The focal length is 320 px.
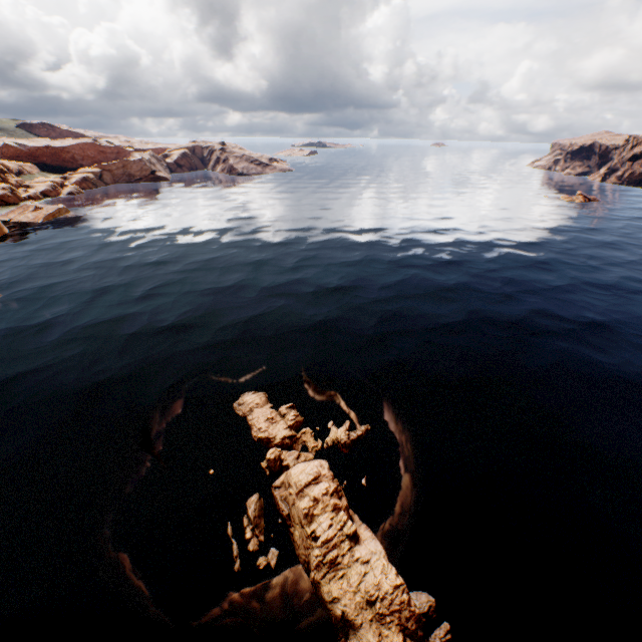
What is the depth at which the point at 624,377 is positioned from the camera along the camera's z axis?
87.6 ft

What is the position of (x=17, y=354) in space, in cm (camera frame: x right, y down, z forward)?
(-2725, 302, 2883)

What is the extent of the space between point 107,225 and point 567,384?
256ft

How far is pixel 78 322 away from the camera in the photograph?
33438mm

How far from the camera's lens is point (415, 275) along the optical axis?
44.5 metres

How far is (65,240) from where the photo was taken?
5656 cm

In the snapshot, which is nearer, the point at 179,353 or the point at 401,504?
the point at 401,504

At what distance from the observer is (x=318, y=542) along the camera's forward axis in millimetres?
14297

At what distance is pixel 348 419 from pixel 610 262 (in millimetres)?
52618

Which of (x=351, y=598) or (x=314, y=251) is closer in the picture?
(x=351, y=598)

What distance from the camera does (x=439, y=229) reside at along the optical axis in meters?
64.1

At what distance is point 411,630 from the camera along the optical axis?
500 inches

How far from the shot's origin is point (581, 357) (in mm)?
29000

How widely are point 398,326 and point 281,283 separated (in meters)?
16.7

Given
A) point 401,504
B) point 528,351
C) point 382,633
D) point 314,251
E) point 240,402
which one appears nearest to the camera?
point 382,633

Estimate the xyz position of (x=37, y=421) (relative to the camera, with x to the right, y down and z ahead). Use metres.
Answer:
(-19.78, 7.04, 22.41)

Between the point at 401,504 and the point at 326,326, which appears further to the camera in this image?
the point at 326,326

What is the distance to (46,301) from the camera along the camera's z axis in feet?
123

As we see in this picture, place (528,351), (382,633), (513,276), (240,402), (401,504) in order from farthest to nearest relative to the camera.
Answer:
(513,276), (528,351), (240,402), (401,504), (382,633)

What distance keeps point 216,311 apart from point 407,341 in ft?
68.1

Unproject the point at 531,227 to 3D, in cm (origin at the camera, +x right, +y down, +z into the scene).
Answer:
(4317, -1927, 6594)

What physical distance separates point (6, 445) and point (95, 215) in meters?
67.3

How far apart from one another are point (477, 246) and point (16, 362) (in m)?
62.4
